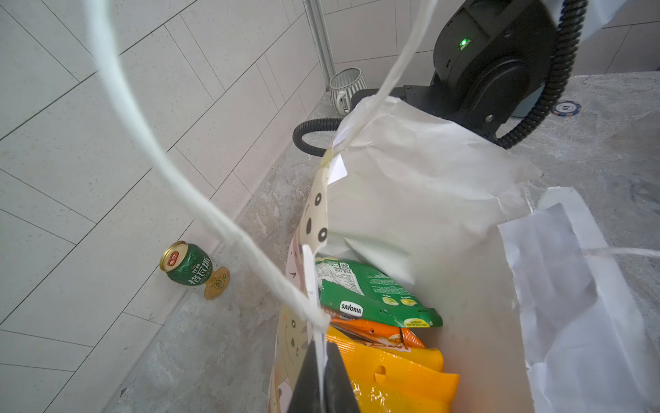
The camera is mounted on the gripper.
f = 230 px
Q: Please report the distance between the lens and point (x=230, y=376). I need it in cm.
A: approx. 36.2 centimetres
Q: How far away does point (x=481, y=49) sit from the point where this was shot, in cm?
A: approx. 16.1 centimetres
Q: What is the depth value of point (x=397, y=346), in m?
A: approx. 0.220 metres
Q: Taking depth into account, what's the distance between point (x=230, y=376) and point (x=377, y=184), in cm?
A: approx. 35.6 centimetres
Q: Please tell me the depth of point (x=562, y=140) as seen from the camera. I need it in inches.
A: approx. 15.7 inches
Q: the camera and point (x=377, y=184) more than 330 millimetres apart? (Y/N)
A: N
